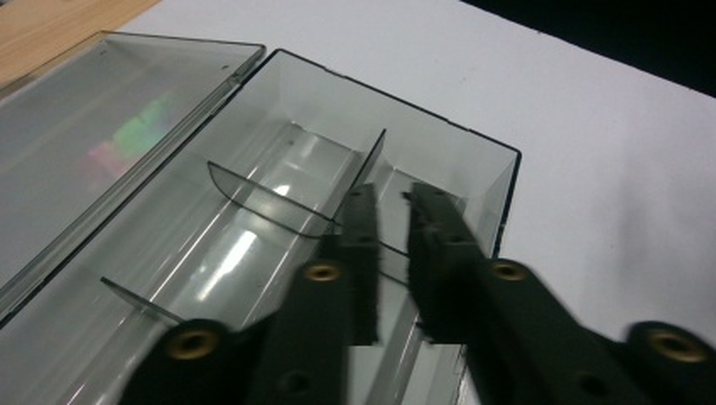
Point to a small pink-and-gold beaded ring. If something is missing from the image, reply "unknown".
unknown

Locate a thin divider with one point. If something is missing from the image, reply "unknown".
279,203

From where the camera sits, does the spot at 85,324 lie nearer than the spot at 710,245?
Yes.

